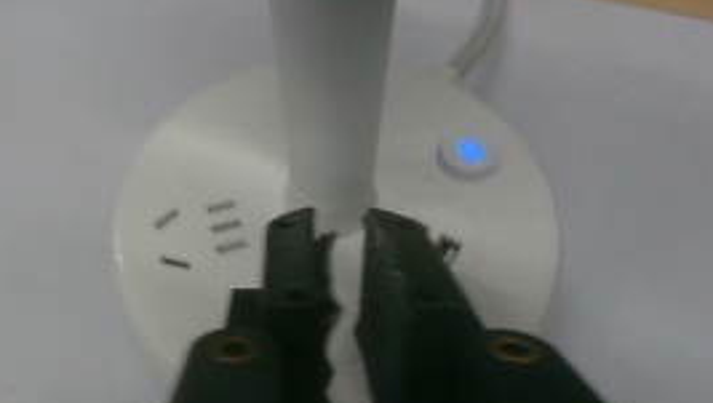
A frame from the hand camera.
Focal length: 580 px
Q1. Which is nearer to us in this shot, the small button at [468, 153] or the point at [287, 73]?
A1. point at [287, 73]

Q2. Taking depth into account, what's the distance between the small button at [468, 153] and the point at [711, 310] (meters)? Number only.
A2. 0.087

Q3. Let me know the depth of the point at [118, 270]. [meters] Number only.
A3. 0.138

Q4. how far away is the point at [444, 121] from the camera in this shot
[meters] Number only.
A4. 0.174

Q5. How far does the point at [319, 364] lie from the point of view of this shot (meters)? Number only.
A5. 0.081

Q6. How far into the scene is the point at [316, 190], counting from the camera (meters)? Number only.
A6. 0.129

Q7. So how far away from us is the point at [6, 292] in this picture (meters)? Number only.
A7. 0.162

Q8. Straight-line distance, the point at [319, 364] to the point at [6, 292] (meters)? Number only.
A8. 0.129

